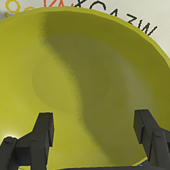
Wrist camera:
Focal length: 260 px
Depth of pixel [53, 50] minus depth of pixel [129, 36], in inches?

1.5 inches

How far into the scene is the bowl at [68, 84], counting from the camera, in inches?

10.1 inches

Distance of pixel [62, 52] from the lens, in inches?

9.2 inches

